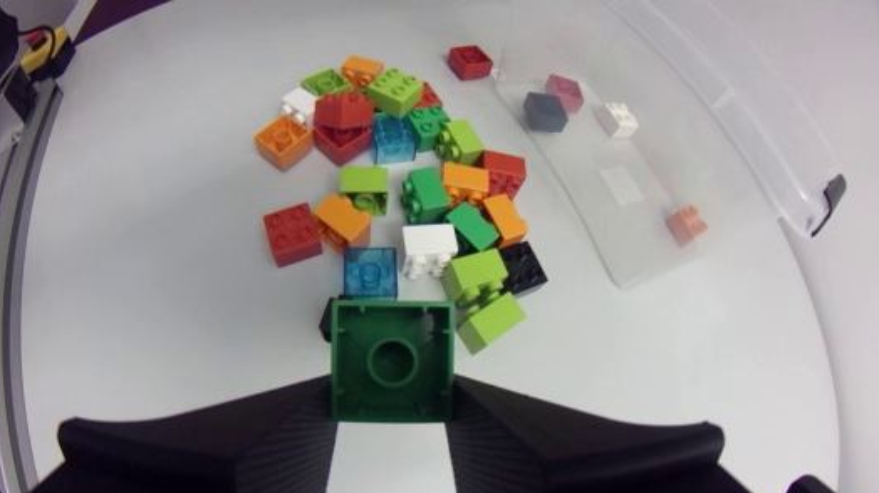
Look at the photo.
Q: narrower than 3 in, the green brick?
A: Yes.
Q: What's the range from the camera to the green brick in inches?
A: 4.0
